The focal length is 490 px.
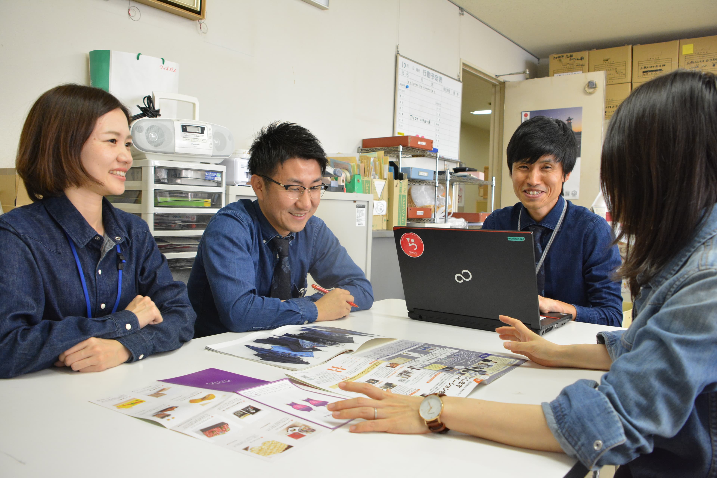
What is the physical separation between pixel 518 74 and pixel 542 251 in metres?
4.24

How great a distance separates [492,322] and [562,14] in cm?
443

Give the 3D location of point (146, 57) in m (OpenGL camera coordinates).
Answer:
(-0.91, 0.78, -2.11)

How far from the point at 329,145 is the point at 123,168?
2.18 metres

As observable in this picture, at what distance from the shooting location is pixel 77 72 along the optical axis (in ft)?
6.77

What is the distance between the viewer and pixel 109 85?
2020 mm

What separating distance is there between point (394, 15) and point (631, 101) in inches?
137

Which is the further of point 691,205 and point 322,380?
point 322,380

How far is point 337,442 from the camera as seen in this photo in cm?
66

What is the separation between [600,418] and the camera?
61 centimetres

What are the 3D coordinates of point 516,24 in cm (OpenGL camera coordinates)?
(161, 218, -502)

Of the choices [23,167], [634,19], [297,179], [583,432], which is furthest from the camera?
[634,19]

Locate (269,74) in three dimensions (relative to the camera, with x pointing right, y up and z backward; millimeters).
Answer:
(-518, 956, -2871)

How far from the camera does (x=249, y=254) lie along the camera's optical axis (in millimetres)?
1504

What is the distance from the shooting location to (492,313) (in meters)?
1.30

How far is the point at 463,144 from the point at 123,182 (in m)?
9.04

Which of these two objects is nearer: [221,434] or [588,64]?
[221,434]

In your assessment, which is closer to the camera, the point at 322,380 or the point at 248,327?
the point at 322,380

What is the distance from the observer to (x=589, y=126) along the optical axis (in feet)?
16.8

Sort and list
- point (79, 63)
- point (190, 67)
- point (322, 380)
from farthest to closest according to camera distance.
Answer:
point (190, 67)
point (79, 63)
point (322, 380)

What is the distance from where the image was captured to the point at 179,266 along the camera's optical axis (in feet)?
6.80

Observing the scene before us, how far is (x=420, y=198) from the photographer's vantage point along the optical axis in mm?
3873

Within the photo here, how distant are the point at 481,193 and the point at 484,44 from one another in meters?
2.20
